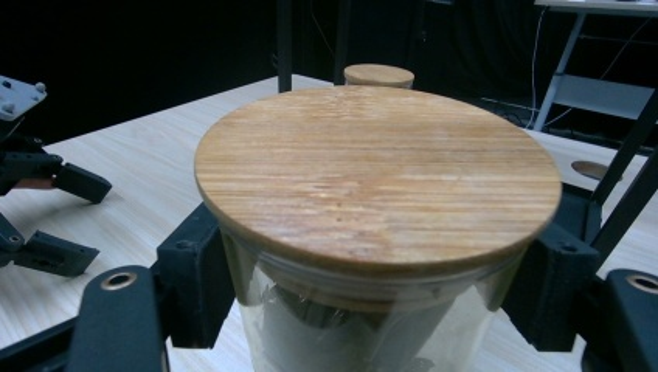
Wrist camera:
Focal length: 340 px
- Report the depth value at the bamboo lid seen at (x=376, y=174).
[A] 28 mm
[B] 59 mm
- [B] 59 mm
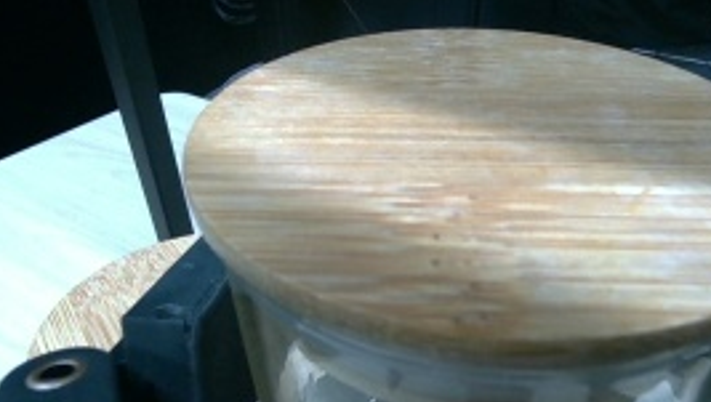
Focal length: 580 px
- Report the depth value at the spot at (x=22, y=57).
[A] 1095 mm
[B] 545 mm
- [A] 1095 mm
